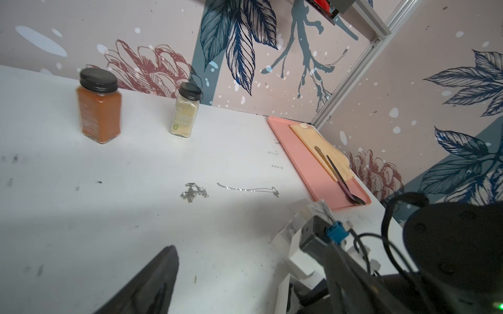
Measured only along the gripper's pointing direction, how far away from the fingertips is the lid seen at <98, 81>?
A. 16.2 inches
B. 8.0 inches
B
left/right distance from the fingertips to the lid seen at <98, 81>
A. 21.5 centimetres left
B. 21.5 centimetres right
A
